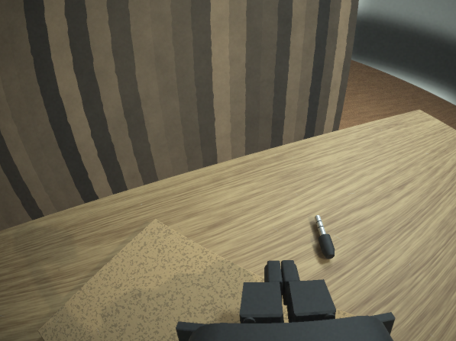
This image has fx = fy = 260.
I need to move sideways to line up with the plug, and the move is 4.9 cm right.
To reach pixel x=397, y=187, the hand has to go right.
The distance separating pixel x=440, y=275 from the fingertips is 18.8 cm.
